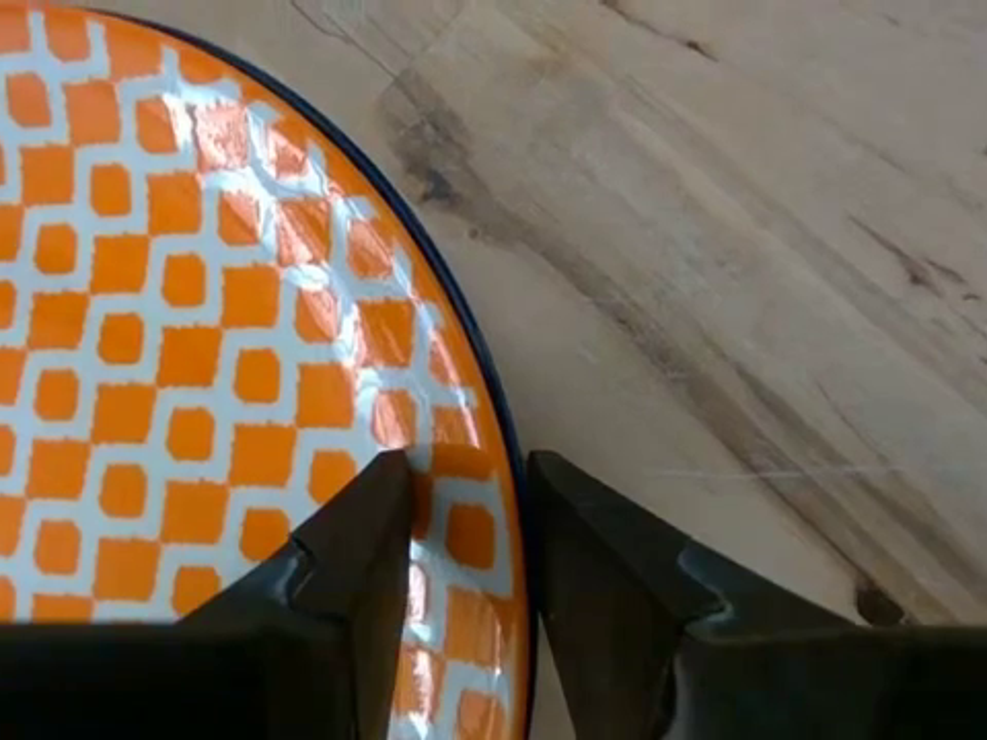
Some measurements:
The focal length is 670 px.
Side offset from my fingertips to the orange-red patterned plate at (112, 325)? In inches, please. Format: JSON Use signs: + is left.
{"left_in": 2.5}
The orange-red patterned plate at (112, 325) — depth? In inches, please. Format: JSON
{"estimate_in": 4.7}
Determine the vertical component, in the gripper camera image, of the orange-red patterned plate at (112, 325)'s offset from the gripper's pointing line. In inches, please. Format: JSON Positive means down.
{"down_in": -0.8}
